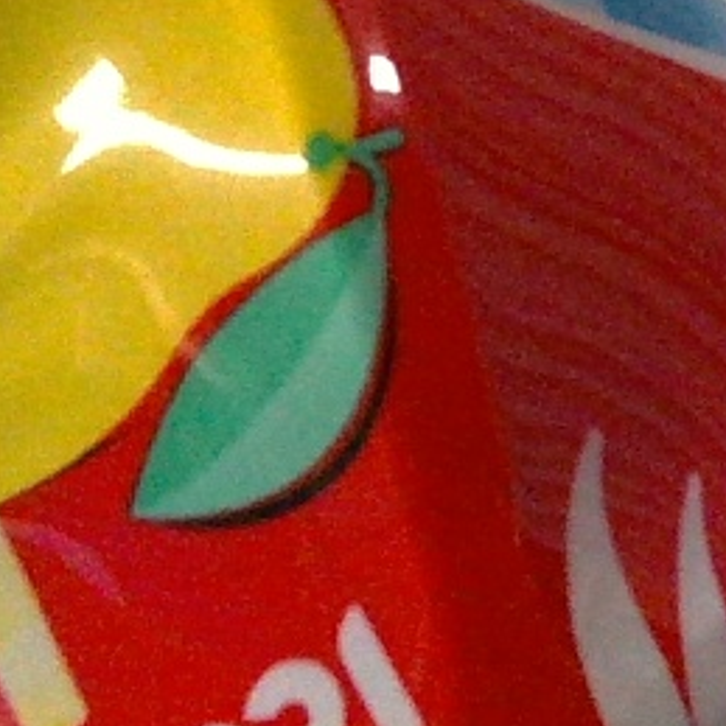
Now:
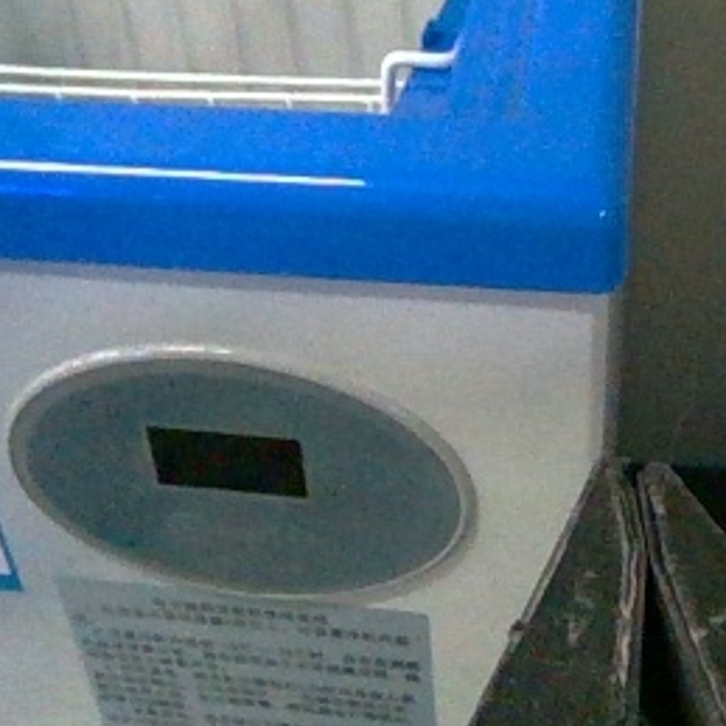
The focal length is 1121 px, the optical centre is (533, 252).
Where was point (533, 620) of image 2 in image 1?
on the gripper
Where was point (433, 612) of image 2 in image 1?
out of view
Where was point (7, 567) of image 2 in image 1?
out of view
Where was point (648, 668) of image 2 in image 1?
on the gripper
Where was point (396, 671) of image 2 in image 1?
out of view
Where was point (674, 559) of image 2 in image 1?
on the gripper
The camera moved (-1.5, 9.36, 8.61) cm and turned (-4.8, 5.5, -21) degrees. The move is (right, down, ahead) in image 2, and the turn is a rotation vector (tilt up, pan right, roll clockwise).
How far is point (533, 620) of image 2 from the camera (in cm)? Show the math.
Same point in image 1: it moves with the camera, so can't triangulate
Estimated depth ≈ 7.6 cm
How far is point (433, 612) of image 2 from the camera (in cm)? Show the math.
Same point in image 1: out of view, so can't triangulate
Estimated depth ≈ 27.5 cm
